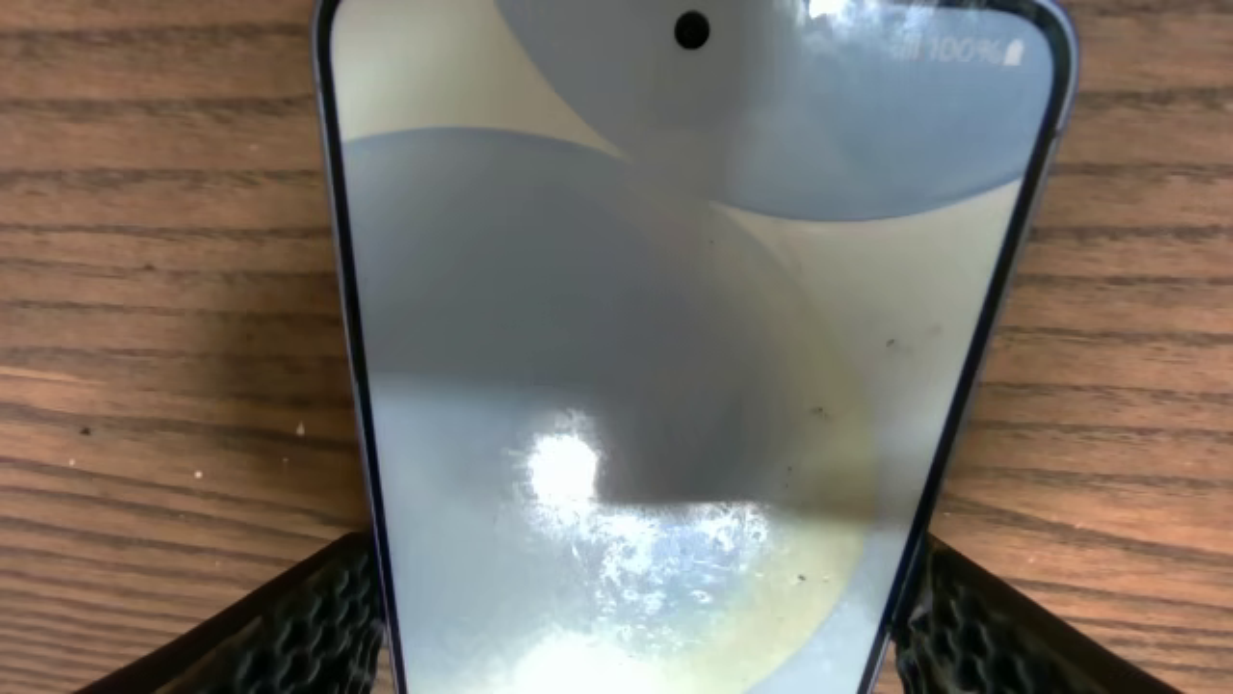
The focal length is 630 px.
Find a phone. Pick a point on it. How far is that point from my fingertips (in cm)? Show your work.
Where the fingertips would meet: at (611, 570), depth ~ 9.5 cm
Phone: at (682, 195), depth ~ 6.8 cm
Ahead = object depth - fingertip depth = 6.8 - 9.5 = -2.7 cm
Right of the fingertips ~ 0.8 cm
Down from the fingertips ~ -5.0 cm
Distance = sqrt(ahead**2 + right**2 + down**2) = sqrt((-2.7)**2 + 0.8**2 + (-5.0)**2) = 5.7 cm
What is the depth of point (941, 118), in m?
0.064
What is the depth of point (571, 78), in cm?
6.4
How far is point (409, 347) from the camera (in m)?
0.077
